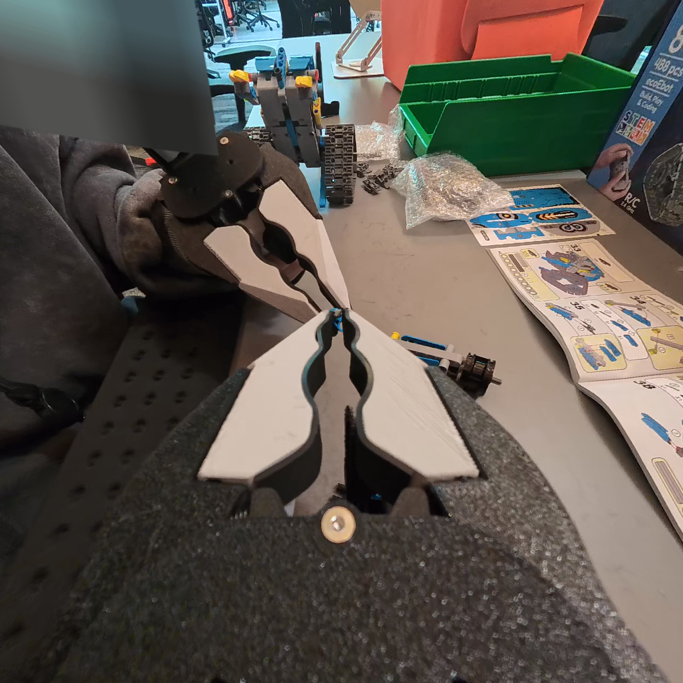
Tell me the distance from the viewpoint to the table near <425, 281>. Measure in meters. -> It's roughly 0.319 meters from the lens.
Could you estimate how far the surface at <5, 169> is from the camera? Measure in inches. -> Roughly 7.7 inches.
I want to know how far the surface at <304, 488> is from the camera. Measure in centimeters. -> 7.6 centimeters, roughly.
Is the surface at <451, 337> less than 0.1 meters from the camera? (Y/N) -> N
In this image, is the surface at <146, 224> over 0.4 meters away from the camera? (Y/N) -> N
